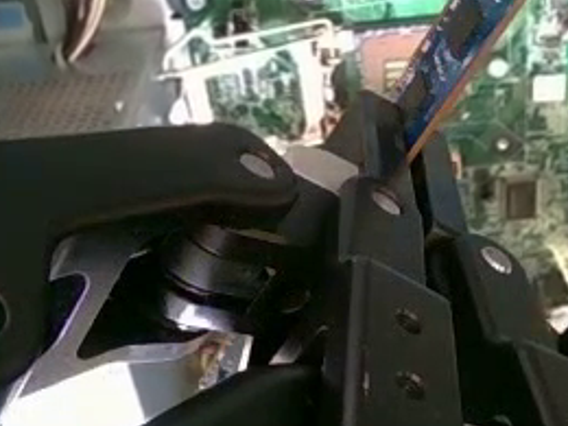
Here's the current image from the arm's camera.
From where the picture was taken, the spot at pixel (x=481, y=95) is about 0.352 meters away.
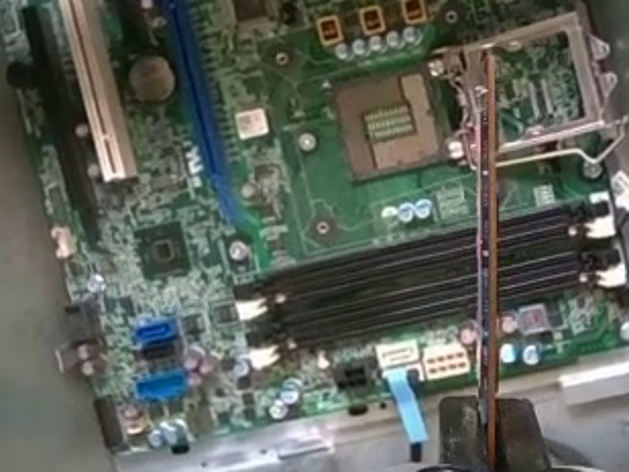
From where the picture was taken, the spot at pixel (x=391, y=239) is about 0.348 meters away.
